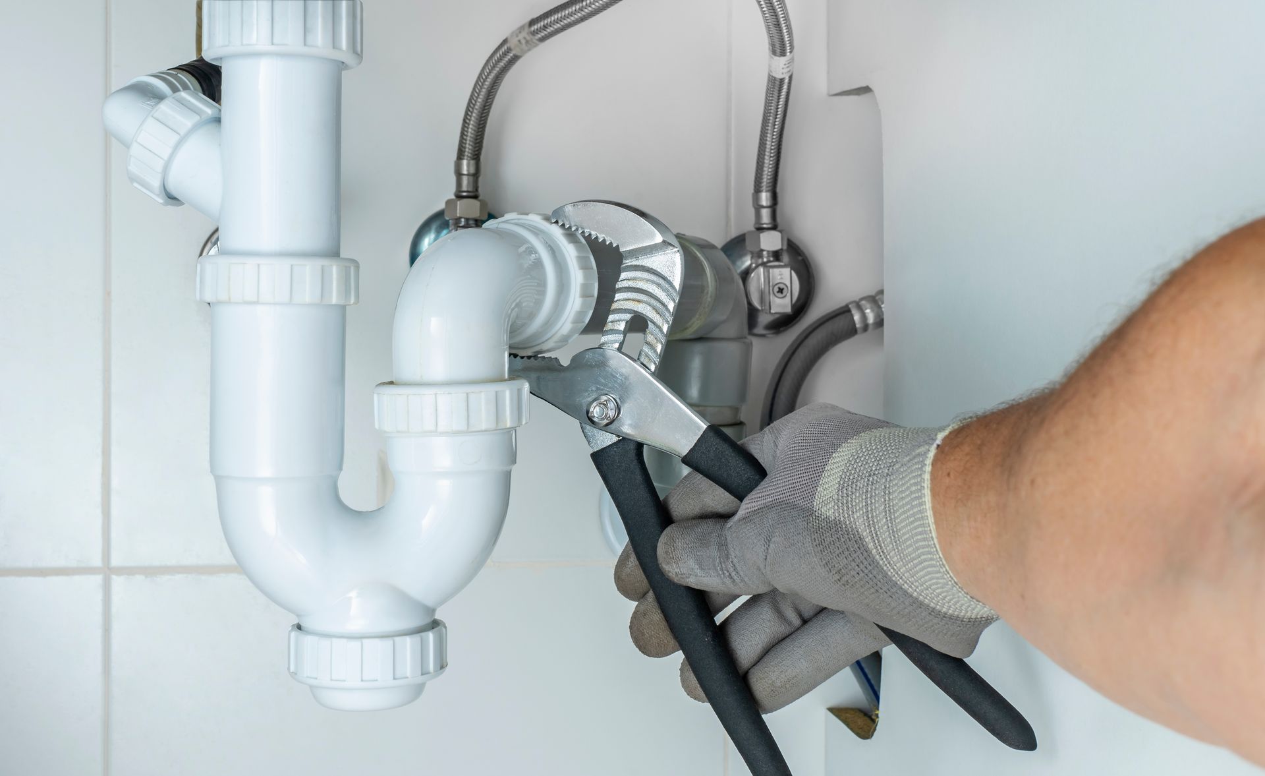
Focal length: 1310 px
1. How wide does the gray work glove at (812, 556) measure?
11.4cm
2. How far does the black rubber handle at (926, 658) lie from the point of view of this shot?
47.6cm
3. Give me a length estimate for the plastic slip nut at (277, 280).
5.2cm
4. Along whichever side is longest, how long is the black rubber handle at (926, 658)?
16.6cm
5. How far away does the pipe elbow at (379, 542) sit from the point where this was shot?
43.7cm
